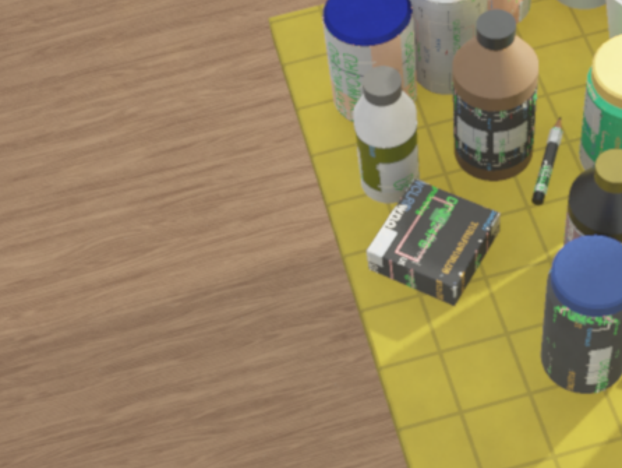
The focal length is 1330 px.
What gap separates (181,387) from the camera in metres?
2.106

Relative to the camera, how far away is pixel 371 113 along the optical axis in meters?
1.035

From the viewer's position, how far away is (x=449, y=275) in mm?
1034

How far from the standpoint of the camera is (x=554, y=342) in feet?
3.131

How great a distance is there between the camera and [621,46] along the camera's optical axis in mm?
1032

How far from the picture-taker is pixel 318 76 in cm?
120.1

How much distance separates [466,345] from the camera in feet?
3.379

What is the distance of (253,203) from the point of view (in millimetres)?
2297

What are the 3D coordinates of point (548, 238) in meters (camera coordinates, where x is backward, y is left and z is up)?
(-1.078, -0.193, -0.003)

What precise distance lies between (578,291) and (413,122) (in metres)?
0.219

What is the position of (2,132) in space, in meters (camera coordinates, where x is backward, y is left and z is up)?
(-2.445, 0.562, 0.185)

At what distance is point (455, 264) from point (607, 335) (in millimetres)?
158

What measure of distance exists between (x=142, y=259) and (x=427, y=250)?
4.141 feet

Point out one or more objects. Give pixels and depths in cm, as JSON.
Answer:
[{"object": "pencil", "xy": [547, 164], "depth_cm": 110.8}, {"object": "bottle", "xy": [385, 136], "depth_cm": 104.1}, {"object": "jar", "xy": [589, 313], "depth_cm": 90.0}]
